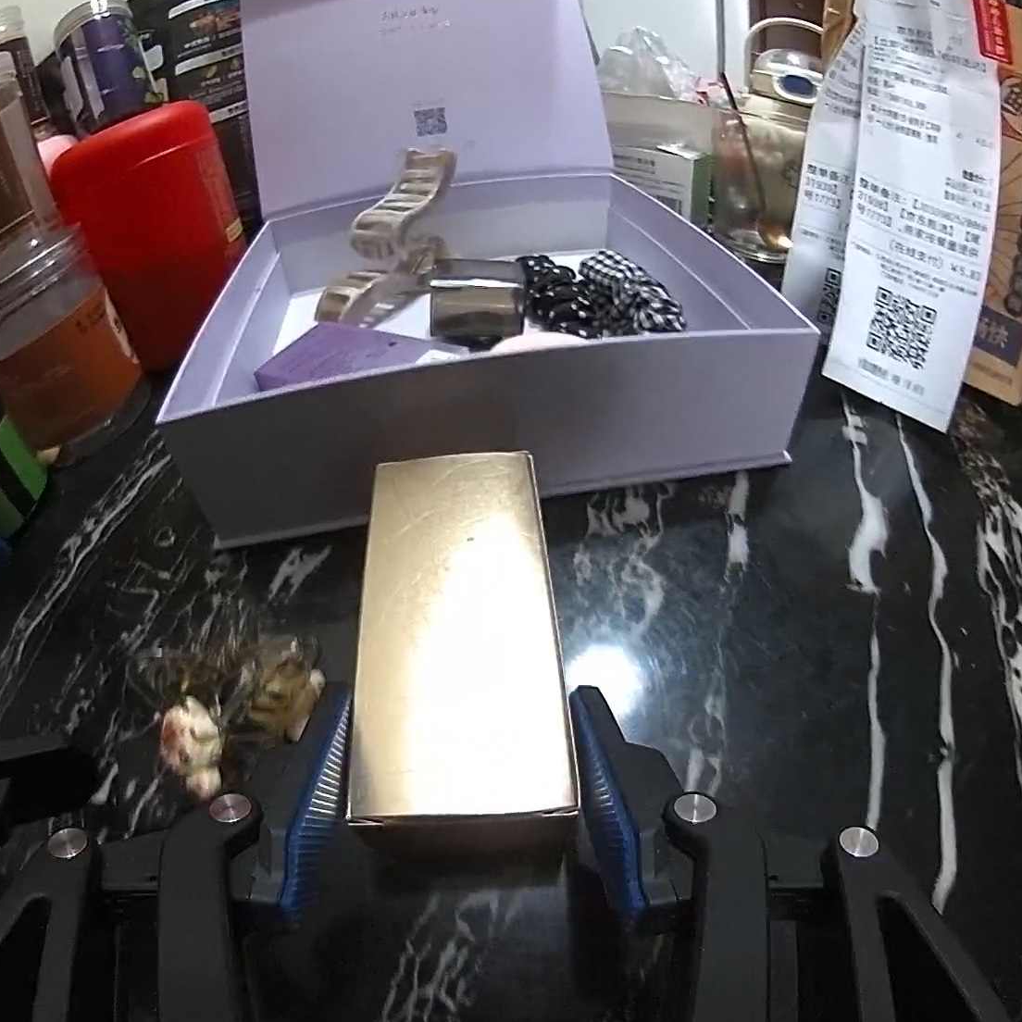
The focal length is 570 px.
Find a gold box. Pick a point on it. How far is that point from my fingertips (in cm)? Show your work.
Where the fingertips would meet: pixel (469, 703), depth ≈ 12.9 cm
Gold box: pixel (462, 628), depth ≈ 12.3 cm
Ahead = object depth − fingertip depth = 12.3 − 12.9 = -0.6 cm
Right of the fingertips ≈ -0.2 cm
Down from the fingertips ≈ -1.9 cm
Straight-line distance = √(ahead² + right² + down²) = √((-0.6)² + (-0.2)² + (-1.9)²) = 2.0 cm
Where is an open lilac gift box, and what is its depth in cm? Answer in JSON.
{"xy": [475, 432], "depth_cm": 17.4}
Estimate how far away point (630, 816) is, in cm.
7.8
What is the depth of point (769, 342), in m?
0.158
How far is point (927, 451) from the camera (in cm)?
19.5
